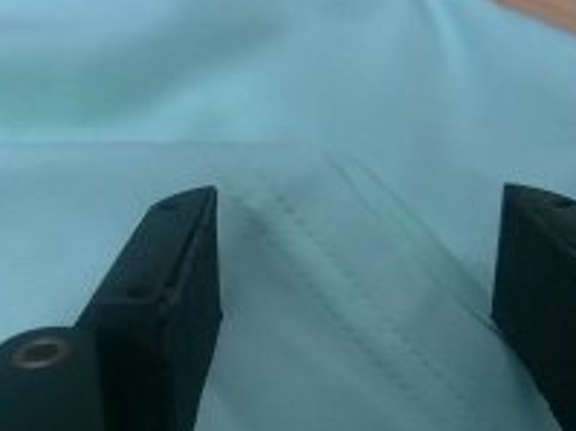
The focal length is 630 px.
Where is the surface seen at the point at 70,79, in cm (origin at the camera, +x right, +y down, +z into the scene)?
(-4.2, -2.6, 12.1)

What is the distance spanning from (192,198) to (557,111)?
0.268 ft

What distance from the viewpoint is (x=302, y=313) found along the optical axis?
3.83 inches

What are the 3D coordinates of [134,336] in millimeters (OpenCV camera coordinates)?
(-16, 13, 68)

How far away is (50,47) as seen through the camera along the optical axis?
12.2 cm

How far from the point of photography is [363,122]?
130 millimetres

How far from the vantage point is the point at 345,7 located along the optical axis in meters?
0.140

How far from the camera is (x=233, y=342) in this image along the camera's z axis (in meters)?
0.096

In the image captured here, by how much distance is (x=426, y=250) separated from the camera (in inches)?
4.01

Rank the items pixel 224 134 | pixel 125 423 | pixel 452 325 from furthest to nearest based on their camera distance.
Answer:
pixel 224 134 > pixel 452 325 > pixel 125 423

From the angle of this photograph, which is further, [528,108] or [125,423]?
[528,108]

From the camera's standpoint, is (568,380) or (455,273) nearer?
(568,380)

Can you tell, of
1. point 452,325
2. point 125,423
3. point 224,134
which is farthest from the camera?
point 224,134

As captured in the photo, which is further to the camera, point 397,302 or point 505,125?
point 505,125

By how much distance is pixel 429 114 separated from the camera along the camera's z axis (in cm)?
13.0

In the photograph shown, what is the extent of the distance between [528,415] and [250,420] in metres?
0.040

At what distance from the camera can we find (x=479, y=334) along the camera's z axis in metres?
0.096

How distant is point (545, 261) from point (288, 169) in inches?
1.79

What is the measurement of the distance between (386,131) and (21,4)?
8.0 centimetres

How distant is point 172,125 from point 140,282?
54 mm

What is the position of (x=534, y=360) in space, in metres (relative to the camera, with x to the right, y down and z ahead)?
(0.034, 0.020, 0.086)

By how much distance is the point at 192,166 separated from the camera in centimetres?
11.0
